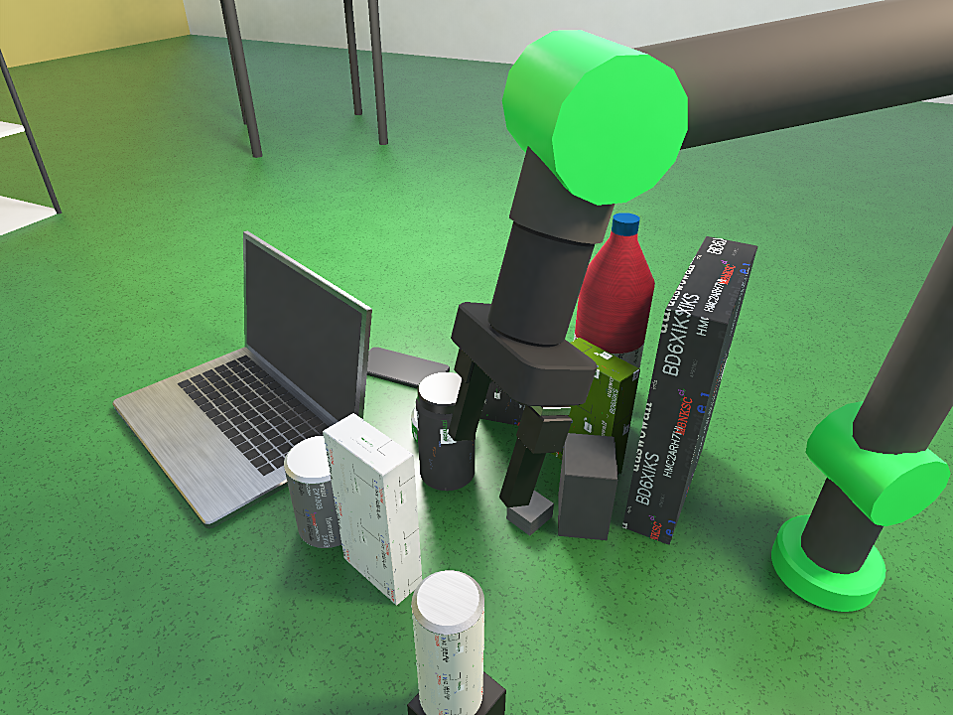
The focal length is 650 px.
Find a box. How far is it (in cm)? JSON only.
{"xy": [686, 383], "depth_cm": 62.1}
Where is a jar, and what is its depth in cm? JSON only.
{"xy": [434, 440], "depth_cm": 75.4}
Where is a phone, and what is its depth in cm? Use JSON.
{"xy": [401, 366], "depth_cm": 101.2}
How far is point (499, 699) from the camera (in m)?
0.544
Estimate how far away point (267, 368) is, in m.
0.999
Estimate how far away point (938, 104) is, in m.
2.475
